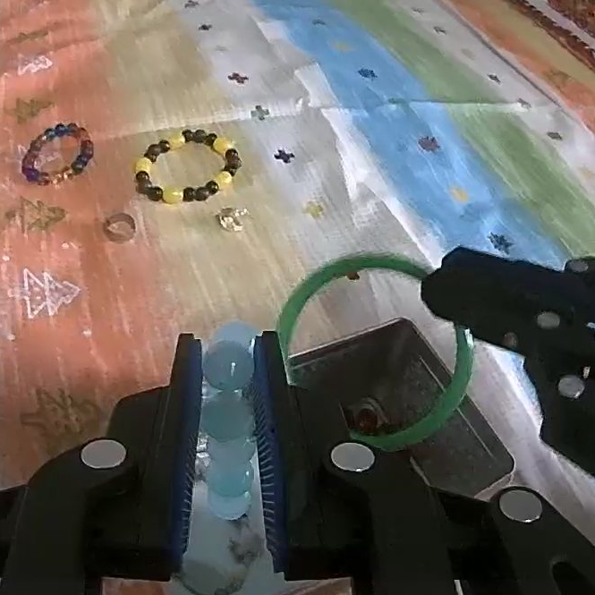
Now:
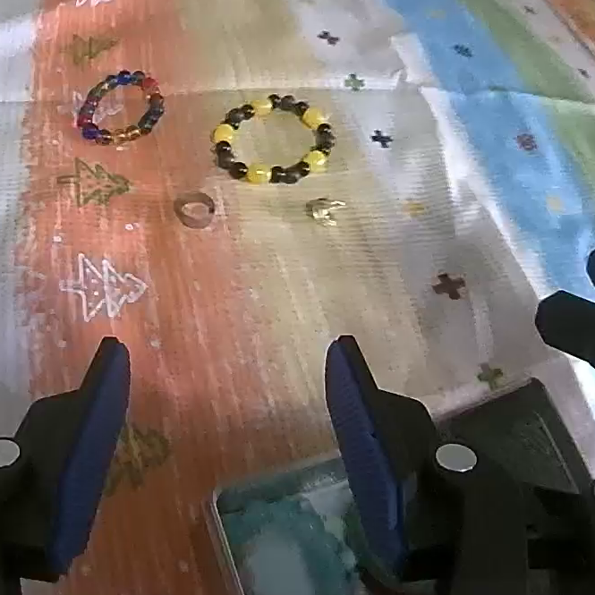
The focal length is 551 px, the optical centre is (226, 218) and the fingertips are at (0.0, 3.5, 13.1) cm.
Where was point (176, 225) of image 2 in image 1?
[104, 241]
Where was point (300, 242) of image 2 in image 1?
[211, 247]
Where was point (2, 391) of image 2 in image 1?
out of view
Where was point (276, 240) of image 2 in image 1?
[189, 246]
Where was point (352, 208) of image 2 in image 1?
[257, 215]
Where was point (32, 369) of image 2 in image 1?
out of view
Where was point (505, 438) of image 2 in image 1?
[402, 388]
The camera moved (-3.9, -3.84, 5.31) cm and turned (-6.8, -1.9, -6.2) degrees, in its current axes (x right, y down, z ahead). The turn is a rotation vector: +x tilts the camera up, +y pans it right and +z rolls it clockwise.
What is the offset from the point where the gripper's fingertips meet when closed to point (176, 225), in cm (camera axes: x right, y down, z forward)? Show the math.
Match in image 1: (104, 241)
Lens distortion: small
Corrected for the turn = (104, 241) rotated by (6.8, 1.9, 6.2) degrees = (124, 163)
Shift in y = 163 - 225 = -62 px
Pixels from centre = 163 - 218 = -55 px
Depth = (focal length · move down - pixels from centre · move ahead) / shift = (551 · (-3.84) - (-55) · 5.31) / (-62) = (-2115.84 - (-292.05)) / (-62) = -1823.79 / (-62) = 29.4 cm
Right of the camera = (x - centre x) · depth / focal length = (176 - 226) · 29.4 / 551 = -2.7 cm
Down from the camera = (y - centre y) · depth / focal length = (225 - 218) · 29.4 / 551 = 0.4 cm
From the fingertips = (right, down, depth) - fingertips = (-2.7, 0.4, 29.4) - (0.0, 3.5, 13.1) = (-2.7, -3.1, 16.3) cm
Is that point where the fingertips would close? no
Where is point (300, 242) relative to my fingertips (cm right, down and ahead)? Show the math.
Match in image 1: (211, 247)
Lens distortion: small
Corrected for the turn = (211, 247) rotated by (6.8, 1.9, 6.2) degrees = (230, 181)
Shift in x = 230 - 300 = -70 px
Pixels from centre = 230 - 226 = 4 px
Depth = (focal length · move right - pixels from centre · move ahead) / shift = (551 · (-3.9) - 4 · 5.31) / (-70) = (-2148.9 - 21.24) / (-70) = -2170.14 / (-70) = 31.0 cm
Right of the camera = (x - centre x) · depth / focal length = (300 - 226) · 31.0 / 551 = 4.2 cm
Down from the camera = (y - centre y) · depth / focal length = (242 - 218) · 31.0 / 551 = 1.4 cm
From the fingertips = (right, down, depth) - fingertips = (4.2, 1.4, 31.0) - (0.0, 3.5, 13.1) = (4.2, -2.1, 17.9) cm
Is that point where the fingertips would close? no
